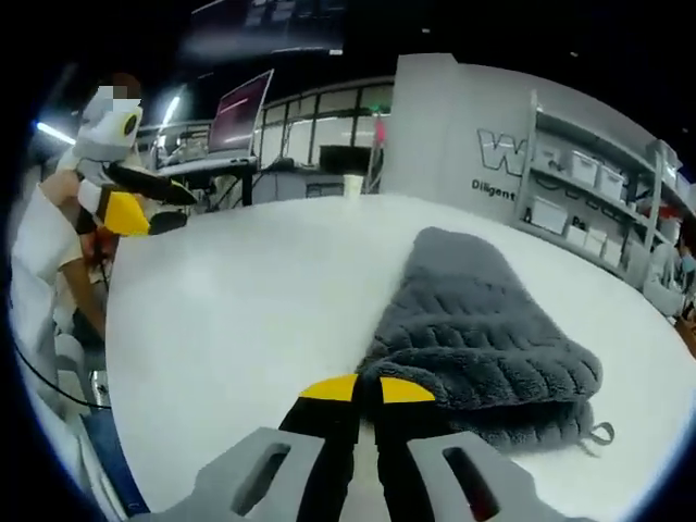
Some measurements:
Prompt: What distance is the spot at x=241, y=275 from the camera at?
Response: 237 millimetres.

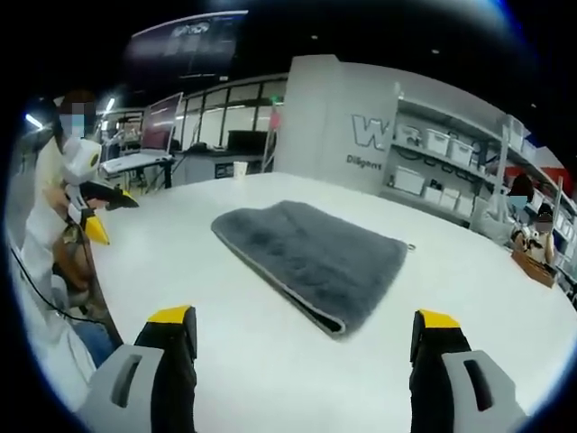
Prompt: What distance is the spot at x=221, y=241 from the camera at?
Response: 352 millimetres.

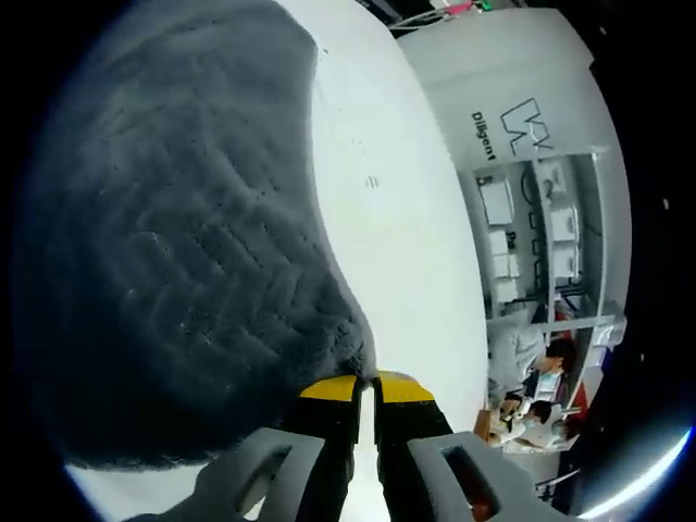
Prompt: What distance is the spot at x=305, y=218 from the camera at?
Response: 137 millimetres.

